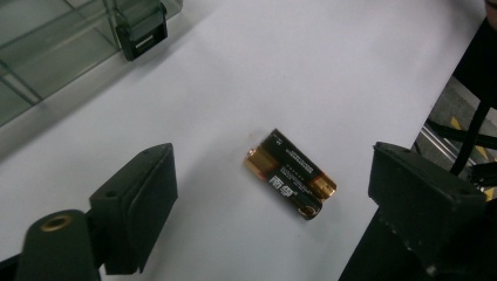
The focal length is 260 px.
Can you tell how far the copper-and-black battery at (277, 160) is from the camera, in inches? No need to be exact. About 6 inches.
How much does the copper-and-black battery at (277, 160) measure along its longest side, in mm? Roughly 48 millimeters.
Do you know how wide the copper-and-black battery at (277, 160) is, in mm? That'd be about 25 millimeters.
